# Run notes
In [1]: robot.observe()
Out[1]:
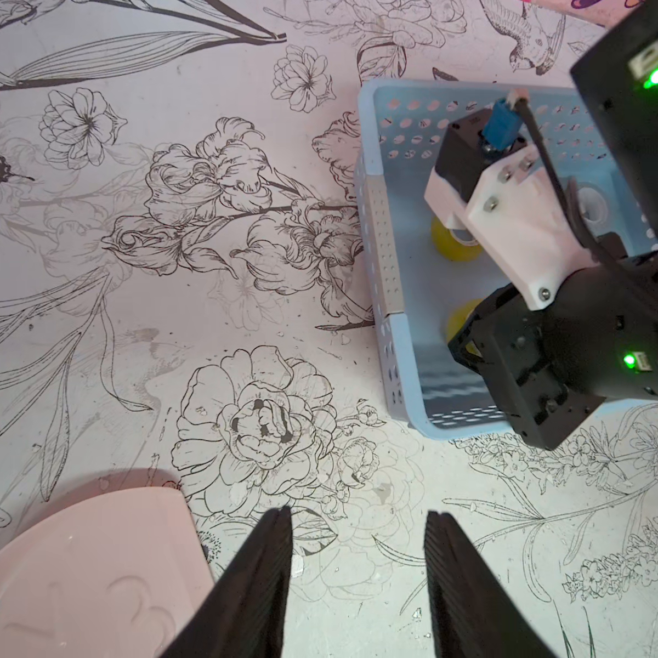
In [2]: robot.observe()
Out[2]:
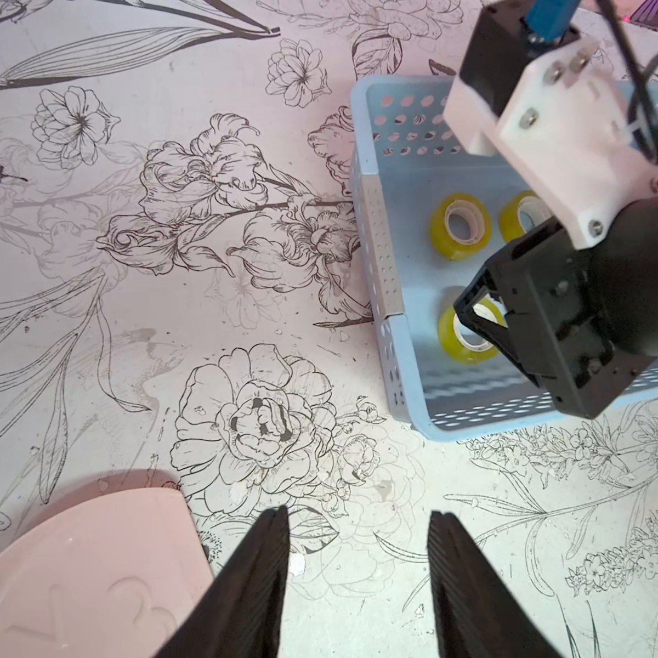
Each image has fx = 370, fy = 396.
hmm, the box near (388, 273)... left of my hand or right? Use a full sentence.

To center on the box near (388, 273), the arm must translate right.

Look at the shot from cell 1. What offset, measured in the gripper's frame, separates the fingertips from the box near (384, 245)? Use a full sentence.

The fingertips will meet the box near (384, 245) after a gripper-frame move of 1.3 cm to the right, 3.0 cm up and 14.4 cm forward.

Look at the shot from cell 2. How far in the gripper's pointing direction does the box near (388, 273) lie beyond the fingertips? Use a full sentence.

Counting only the direction the gripper points, the box near (388, 273) is ahead of the jaw tips by 13.0 cm.

